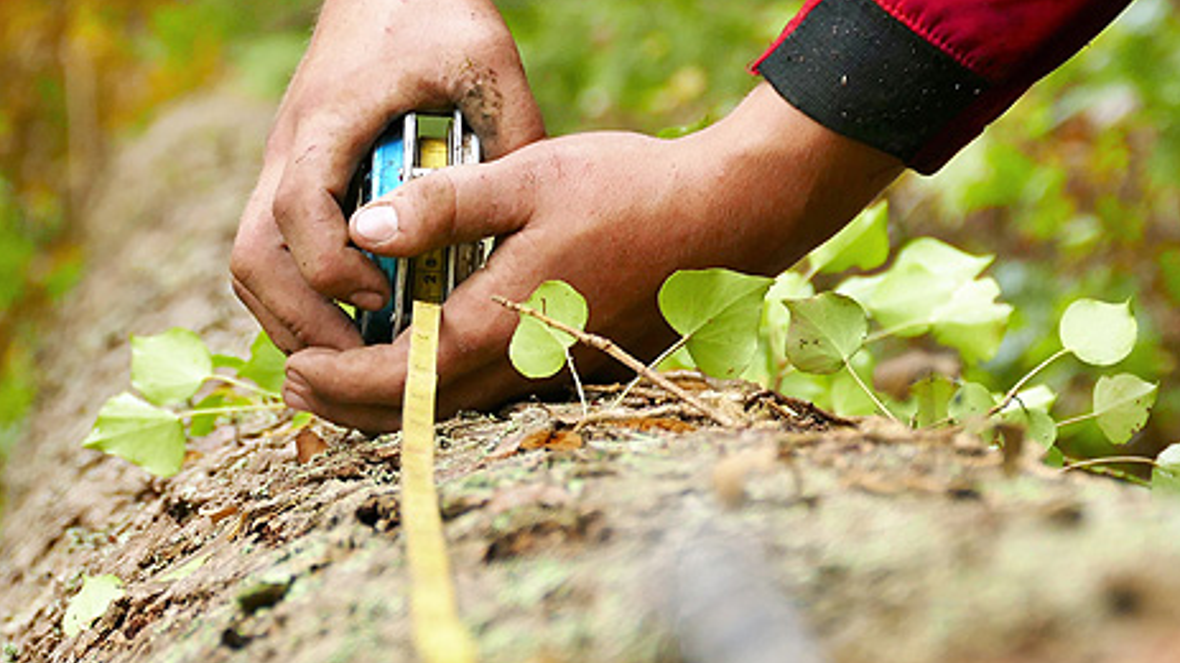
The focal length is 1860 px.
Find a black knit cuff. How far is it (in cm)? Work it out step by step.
Location: (870, 75)
Opposite edges: (783, 39), (959, 113)
Size in the image = √((959 - 783)² + (113 - 39)²) = 191 px
Physical size ≈ 8.2 cm
Distance from the camera = focal length × physical size / size in the image = 1860 × 8.2 / 191 = 79.9 cm
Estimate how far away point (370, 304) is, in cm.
83.5
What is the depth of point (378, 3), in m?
0.880
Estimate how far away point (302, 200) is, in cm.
82.2
